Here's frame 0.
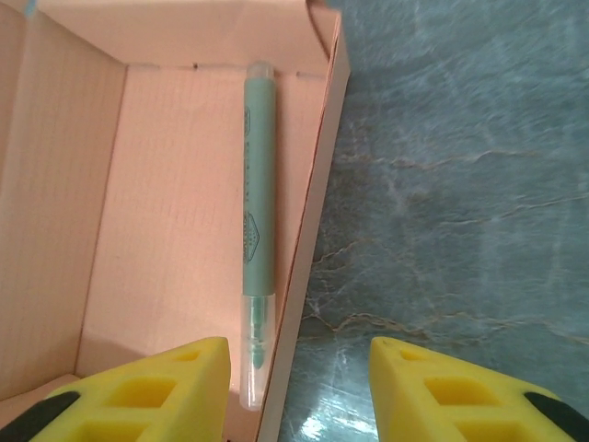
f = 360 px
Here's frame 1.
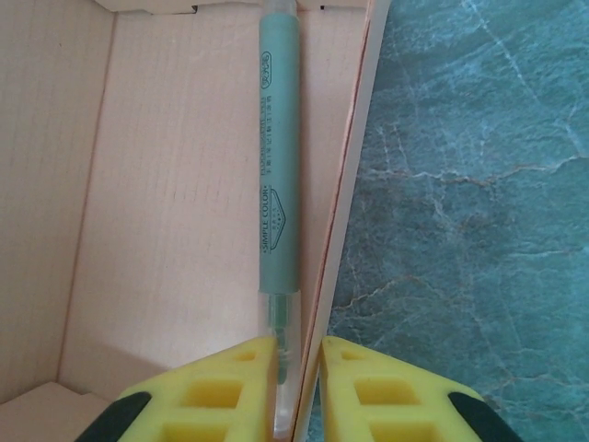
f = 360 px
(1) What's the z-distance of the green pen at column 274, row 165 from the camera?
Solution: Depth: 10.0 cm.
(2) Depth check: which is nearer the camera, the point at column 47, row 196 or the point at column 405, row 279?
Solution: The point at column 405, row 279 is in front.
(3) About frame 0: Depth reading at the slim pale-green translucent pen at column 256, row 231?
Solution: Roughly 13.0 cm from the viewpoint.
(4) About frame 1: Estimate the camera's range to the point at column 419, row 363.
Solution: Roughly 9.5 cm from the viewpoint.
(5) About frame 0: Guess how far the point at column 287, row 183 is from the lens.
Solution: 13.4 cm or so.
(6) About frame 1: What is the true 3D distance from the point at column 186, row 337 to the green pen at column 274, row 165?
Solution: roughly 6.5 cm
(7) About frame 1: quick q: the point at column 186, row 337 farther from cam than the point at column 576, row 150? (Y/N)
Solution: Y
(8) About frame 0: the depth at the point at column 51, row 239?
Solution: Maybe 14.2 cm.
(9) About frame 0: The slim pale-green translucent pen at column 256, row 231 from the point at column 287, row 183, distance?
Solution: It comes to 2.1 cm.
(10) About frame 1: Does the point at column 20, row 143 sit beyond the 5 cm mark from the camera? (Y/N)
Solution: Y
